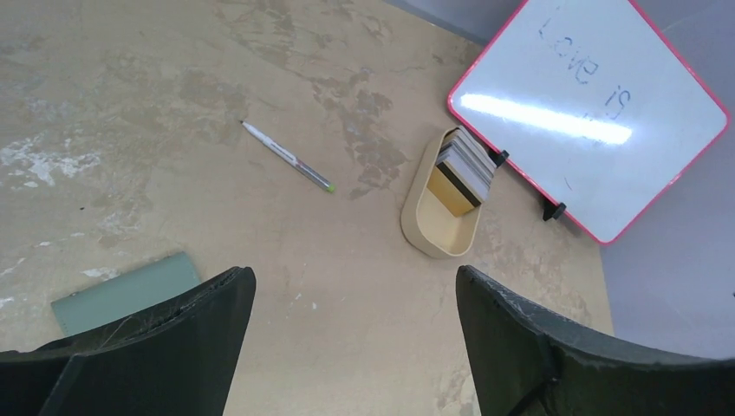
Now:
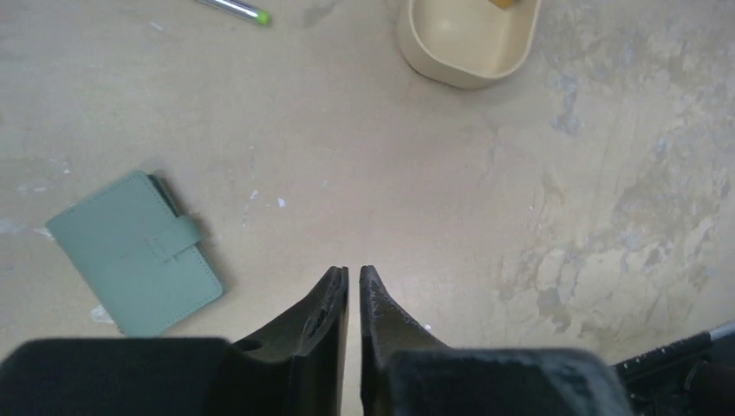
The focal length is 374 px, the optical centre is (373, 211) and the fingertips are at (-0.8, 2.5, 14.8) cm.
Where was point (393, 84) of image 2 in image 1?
[393, 244]
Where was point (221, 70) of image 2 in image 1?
[298, 211]
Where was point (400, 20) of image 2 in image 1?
[404, 208]
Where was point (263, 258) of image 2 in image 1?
[293, 344]
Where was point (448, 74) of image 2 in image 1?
[427, 246]
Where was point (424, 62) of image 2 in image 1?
[415, 235]
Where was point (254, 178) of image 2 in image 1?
[301, 285]
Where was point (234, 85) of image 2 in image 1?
[303, 222]
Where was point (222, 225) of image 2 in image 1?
[272, 314]
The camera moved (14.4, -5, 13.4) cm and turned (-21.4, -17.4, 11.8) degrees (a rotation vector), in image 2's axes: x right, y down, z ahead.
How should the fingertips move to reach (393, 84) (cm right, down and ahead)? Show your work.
Match in image 1: (393, 244)
Lens distortion: small
Corrected for the turn = (393, 244) rotated by (21.4, 17.4, -11.8) degrees = (508, 80)
Parallax in x = 508 - 393 = 115 px
Pixels from centre = 508 - 373 = 135 px
Depth = (focal length × move right - pixels from centre × move ahead) / parallax = (374 × 14.4 - 135 × 13.4) / 115 = (5385.6 - 1809) / 115 = 3576.6 / 115 = 31.1 cm
Right of the camera = (x - centre x) × depth / focal length = (393 - 373) × 31.1 / 374 = 1.7 cm
Down from the camera = (y - centre y) × depth / focal length = (84 - 211) × 31.1 / 374 = -10.6 cm
Offset = (right, down, depth) - fingertips = (1.7, -10.6, 31.1) - (-0.8, 2.5, 14.8) = (2.5, -13.1, 16.3) cm
Between the fingers? no
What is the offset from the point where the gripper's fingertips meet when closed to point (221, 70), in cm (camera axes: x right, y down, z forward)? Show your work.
Match in image 1: (298, 211)
Lens distortion: small
Corrected for the turn = (298, 211) rotated by (21.4, 17.4, -11.8) degrees = (399, 70)
Parallax in x = 399 - 221 = 178 px
Pixels from centre = 399 - 373 = 26 px
Depth = (focal length × move right - pixels from centre × move ahead) / parallax = (374 × 14.4 - 26 × 13.4) / 178 = (5385.6 - 348.4) / 178 = 5037.2 / 178 = 28.3 cm
Right of the camera ≈ -11.6 cm
Down from the camera ≈ -10.8 cm
Offset = (right, down, depth) - fingertips = (-11.6, -10.8, 28.3) - (-0.8, 2.5, 14.8) = (-10.8, -13.3, 13.5) cm
Between the fingers? no
